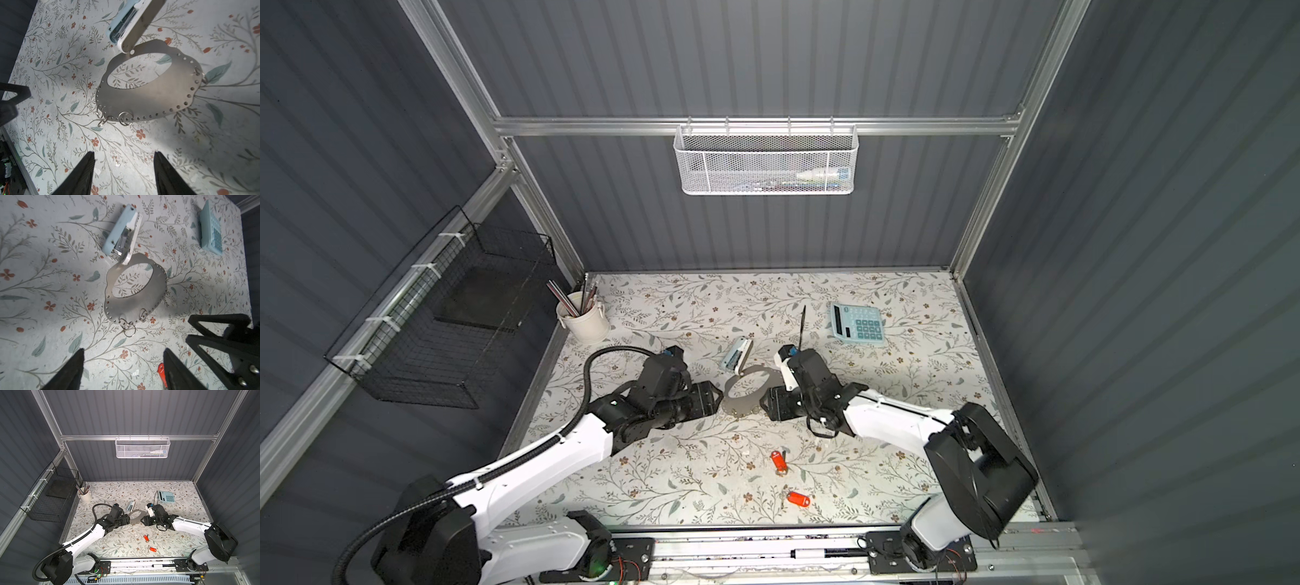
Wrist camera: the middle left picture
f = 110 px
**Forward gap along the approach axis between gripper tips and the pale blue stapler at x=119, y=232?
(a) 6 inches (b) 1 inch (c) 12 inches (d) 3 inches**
(a) 6 inches

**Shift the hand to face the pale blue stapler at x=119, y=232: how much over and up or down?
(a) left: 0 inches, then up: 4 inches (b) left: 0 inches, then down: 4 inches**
(a) left: 0 inches, then up: 4 inches

